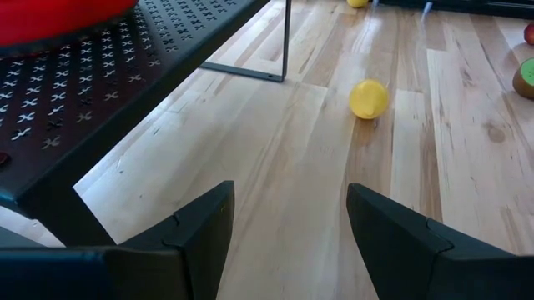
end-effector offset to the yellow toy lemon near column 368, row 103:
10.0cm right / 0.4cm up / 20.4cm forward
